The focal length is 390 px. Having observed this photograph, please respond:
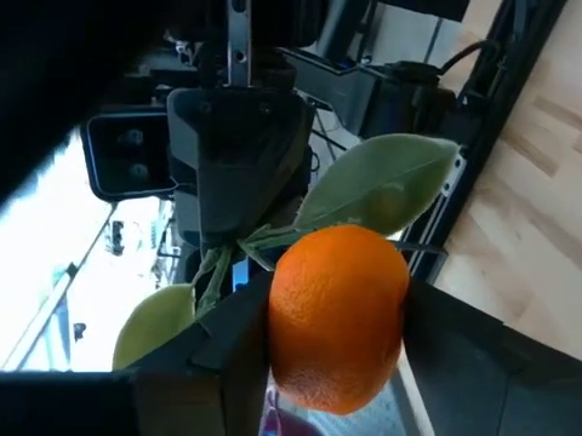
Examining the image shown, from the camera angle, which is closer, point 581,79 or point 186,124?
point 186,124

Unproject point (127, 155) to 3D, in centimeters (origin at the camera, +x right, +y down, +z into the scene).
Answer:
(-8.3, -3.2, 20.2)

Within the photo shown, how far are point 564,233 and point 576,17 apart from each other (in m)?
0.190

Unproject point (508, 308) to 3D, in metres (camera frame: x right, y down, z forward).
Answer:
(0.207, 0.086, 0.365)

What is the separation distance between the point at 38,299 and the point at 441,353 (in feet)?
14.120

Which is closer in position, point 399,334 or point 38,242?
point 399,334

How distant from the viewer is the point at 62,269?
3819mm

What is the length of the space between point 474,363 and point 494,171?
0.400 m

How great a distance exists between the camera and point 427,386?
86 mm

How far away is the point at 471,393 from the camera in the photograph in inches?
2.67

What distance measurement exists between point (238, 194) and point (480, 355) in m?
0.091

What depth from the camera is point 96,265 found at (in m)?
4.083

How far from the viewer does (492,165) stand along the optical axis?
417 mm

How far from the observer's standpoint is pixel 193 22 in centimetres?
17.0

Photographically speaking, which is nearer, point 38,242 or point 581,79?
point 581,79

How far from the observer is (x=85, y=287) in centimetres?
397.3

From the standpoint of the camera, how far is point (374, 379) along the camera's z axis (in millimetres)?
86

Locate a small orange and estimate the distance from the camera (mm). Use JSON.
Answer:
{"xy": [337, 317], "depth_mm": 83}
